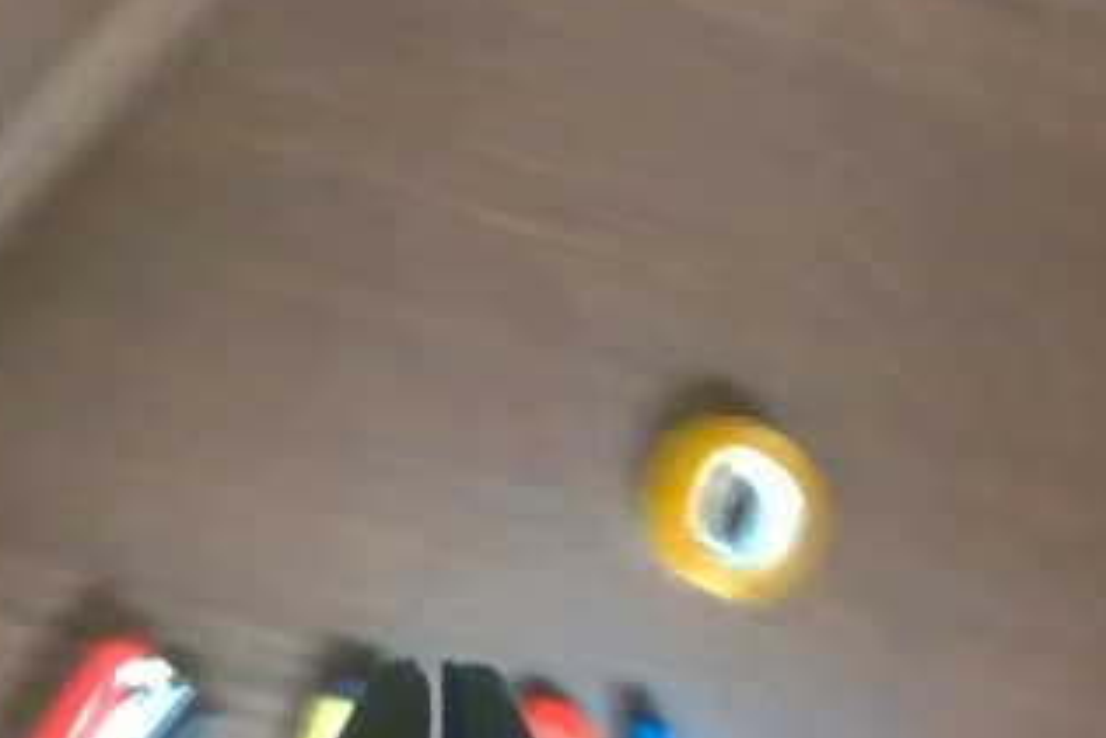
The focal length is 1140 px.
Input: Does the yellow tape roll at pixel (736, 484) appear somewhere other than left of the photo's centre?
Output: Yes
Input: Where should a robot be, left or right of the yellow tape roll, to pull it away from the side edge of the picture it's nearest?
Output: Left
